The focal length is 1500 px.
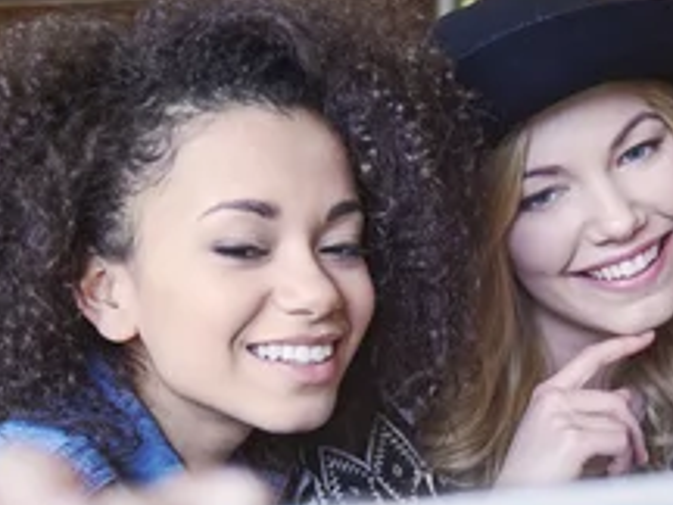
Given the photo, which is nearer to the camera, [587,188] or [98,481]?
[98,481]

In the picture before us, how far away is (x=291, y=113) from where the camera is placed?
2.48 ft

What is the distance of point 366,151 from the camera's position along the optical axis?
2.88 ft

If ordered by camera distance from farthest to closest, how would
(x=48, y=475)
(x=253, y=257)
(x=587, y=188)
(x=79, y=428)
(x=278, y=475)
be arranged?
(x=587, y=188), (x=278, y=475), (x=79, y=428), (x=253, y=257), (x=48, y=475)

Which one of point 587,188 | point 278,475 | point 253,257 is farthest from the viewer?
point 587,188

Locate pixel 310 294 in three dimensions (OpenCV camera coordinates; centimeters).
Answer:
(-1, 2, 57)

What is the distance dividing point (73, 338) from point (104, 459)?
105mm

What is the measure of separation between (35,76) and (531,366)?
452mm

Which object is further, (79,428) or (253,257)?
(79,428)

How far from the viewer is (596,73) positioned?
1.07m

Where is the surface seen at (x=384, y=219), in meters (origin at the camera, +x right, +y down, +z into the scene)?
(0.03, -0.02, 0.92)

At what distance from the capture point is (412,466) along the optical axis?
1040 millimetres

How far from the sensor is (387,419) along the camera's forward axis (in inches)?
40.3

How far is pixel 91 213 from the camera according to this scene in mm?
760

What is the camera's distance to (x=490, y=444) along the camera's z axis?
1.04 meters

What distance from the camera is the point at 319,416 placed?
0.62 meters

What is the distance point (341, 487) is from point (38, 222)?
294 millimetres

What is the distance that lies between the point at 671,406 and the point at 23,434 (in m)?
0.65

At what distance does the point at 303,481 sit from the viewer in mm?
936

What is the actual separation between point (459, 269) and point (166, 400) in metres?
0.27

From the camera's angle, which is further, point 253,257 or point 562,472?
point 562,472

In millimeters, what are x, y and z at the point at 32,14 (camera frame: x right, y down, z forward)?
(-266, -209, 1406)

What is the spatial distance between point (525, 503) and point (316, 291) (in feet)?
0.87
